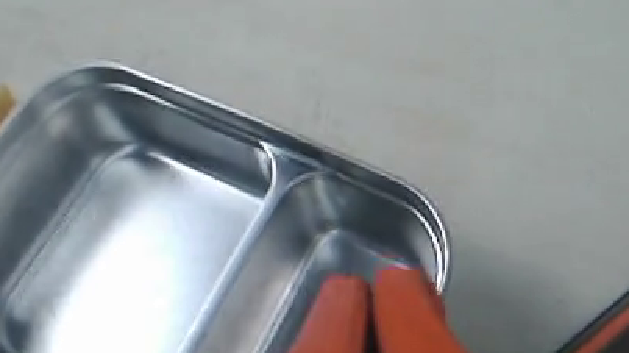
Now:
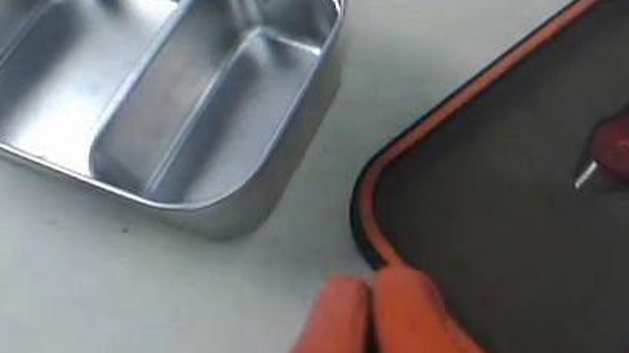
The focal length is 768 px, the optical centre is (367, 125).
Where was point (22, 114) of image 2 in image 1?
[63, 327]
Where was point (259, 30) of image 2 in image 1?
[335, 233]
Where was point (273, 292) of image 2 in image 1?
out of view
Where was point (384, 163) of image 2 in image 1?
out of view
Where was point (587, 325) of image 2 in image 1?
out of view
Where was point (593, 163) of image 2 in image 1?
out of view
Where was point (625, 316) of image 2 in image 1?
out of view
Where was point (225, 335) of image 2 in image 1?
out of view
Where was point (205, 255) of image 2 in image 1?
out of view
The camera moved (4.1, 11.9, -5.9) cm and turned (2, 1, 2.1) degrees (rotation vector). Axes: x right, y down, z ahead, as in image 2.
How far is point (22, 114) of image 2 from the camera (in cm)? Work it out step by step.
In image 1: (63, 327)
Lens distortion: small
With the camera's turn undone = (63, 327) rotated by (-2, -1, -2.1) degrees = (52, 369)
Disparity in y = 369 - 114 = 255 px
Pixels from centre = 369 - 125 = 244 px
Depth = (focal length · move down - pixels from centre · move ahead) / disparity = (768 · 11.9 - 244 · (-5.9)) / 255 = (9139.2 - (-1439.6)) / 255 = 10578.8 / 255 = 41.5 cm
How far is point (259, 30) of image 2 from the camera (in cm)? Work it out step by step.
In image 1: (335, 233)
Lens distortion: small
With the camera's turn undone = (335, 233) rotated by (-2, -1, -2.1) degrees = (326, 262)
Disparity in y = 262 - 30 = 232 px
Pixels from centre = 262 - 125 = 137 px
Depth = (focal length · move down - pixels from centre · move ahead) / disparity = (768 · 11.9 - 137 · (-5.9)) / 232 = (9139.2 - (-808.3)) / 232 = 9947.5 / 232 = 42.9 cm
